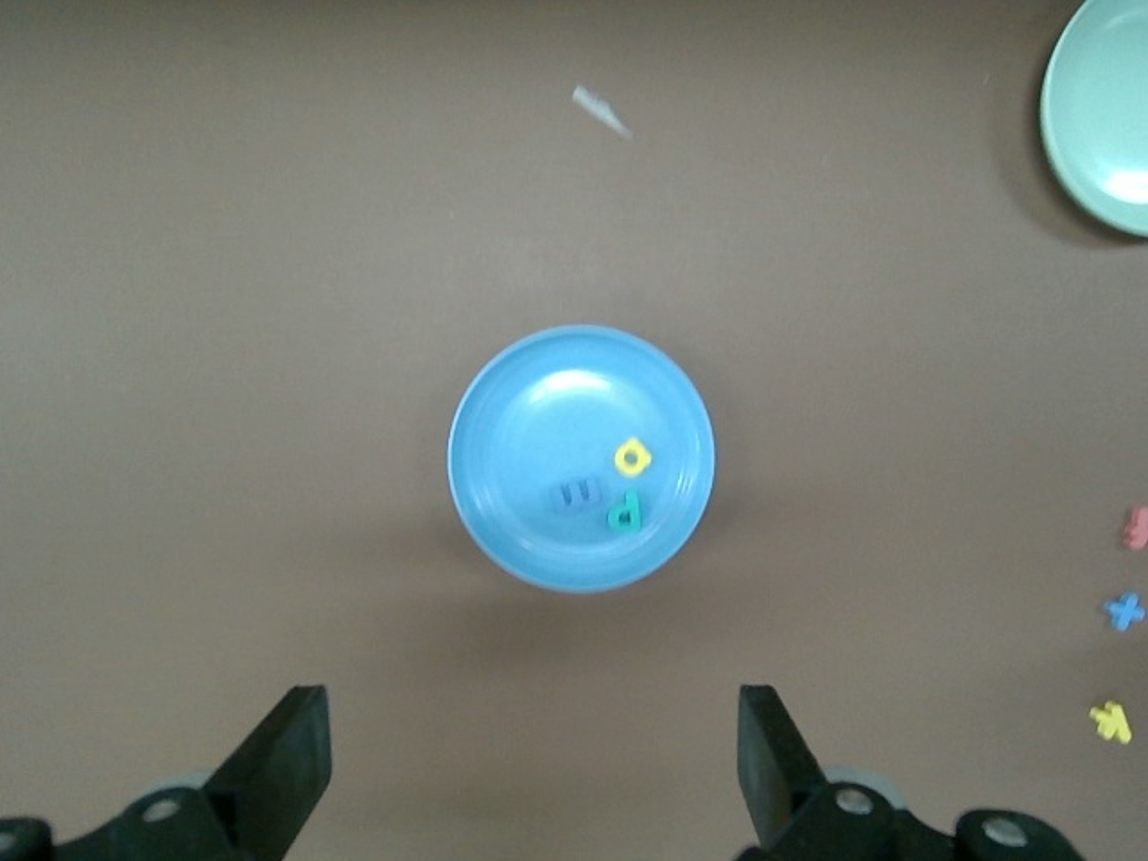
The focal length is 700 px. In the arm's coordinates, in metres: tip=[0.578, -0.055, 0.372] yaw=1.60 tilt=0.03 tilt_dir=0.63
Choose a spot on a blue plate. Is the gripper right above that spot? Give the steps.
Blue plate: at (580, 452)
Going straight down, the gripper lands at: (557, 464)
Offset right in the image: about 0.017 m
Offset up in the image: about 0.008 m
Image right, in the arm's axes = (cos(yaw), sin(yaw)) = (cos(1.60), sin(1.60)) = (-0.029, 1.000)
Image up, in the arm's axes = (-sin(yaw), cos(yaw)) = (-1.000, -0.029)
Move = offset right * image right + offset up * image up = 0.017 * (-0.029, 1.000) + 0.008 * (-1.000, -0.029) = (-0.008, 0.017) m
New position = tip + move = (0.578, -0.055) + (-0.008, 0.017) = (0.570, -0.038) m
Length of the move = sqrt((-0.008)^2 + 0.017^2) = 0.019 m
Lined up (within 0.02 m)? 0.019 < 0.02, so yes
